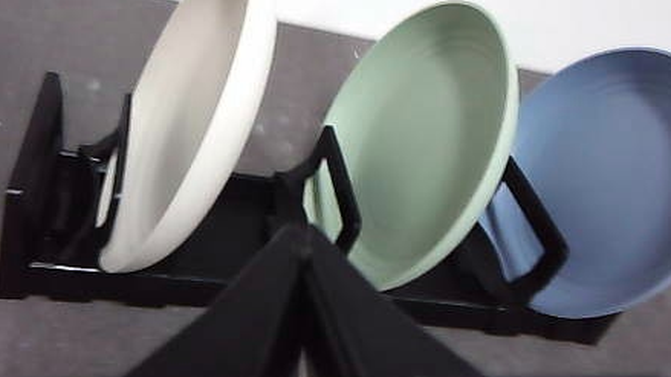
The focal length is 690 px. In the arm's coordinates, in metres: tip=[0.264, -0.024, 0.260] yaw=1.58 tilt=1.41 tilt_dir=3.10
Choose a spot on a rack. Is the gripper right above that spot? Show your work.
Rack: pixel (43, 228)
Spot straight below the gripper: below the image
Gap right in the image ≈ -0.096 m
Gap up in the image ≈ 0.234 m
Image right, in the arm's axes = (cos(yaw), sin(yaw)) = (cos(1.58), sin(1.58)) = (-0.009, 1.000)
Image up, in the arm's axes = (-sin(yaw), cos(yaw)) = (-1.000, -0.009)
Move = gap right × image right + gap up × image up = -0.096 × (-0.009, 1.000) + 0.234 × (-1.000, -0.009) = (-0.233, -0.098) m
Goal = tip + move = (0.264, -0.024) + (-0.233, -0.098) = (0.031, -0.122) m
Length of the move = √((-0.233)² + (-0.098)²) = 0.253 m
Lined up (within 0.02 m)? 0.253 ≥ 0.02, so no
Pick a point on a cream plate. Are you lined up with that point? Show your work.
Cream plate: pixel (188, 115)
Spot straight below the gripper: below the image
Gap right in the image ≈ -0.031 m
Gap up in the image ≈ 0.271 m
Image right, in the arm's axes = (cos(yaw), sin(yaw)) = (cos(1.58), sin(1.58)) = (-0.009, 1.000)
Image up, in the arm's axes = (-sin(yaw), cos(yaw)) = (-1.000, -0.009)
Move = gap right × image right + gap up × image up = -0.031 × (-0.009, 1.000) + 0.271 × (-1.000, -0.009) = (-0.271, -0.033) m
Goal = tip + move = (0.264, -0.024) + (-0.271, -0.033) = (-0.007, -0.057) m
Length of the move = √((-0.271)² + (-0.033)²) = 0.273 m
Lined up (within 0.02 m)? 0.273 ≥ 0.02, so no
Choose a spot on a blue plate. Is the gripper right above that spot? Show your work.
Blue plate: pixel (625, 176)
Spot straight below the gripper: below the image
Gap right in the image ≈ 0.275 m
Gap up in the image ≈ 0.309 m
Image right, in the arm's axes = (cos(yaw), sin(yaw)) = (cos(1.58), sin(1.58)) = (-0.009, 1.000)
Image up, in the arm's axes = (-sin(yaw), cos(yaw)) = (-1.000, -0.009)
Move = gap right × image right + gap up × image up = 0.275 × (-0.009, 1.000) + 0.309 × (-1.000, -0.009) = (-0.311, 0.272) m
Goal = tip + move = (0.264, -0.024) + (-0.311, 0.272) = (-0.047, 0.248) m
Length of the move = √((-0.311)² + 0.272²) = 0.413 m
Lined up (within 0.02 m)? 0.413 ≥ 0.02, so no
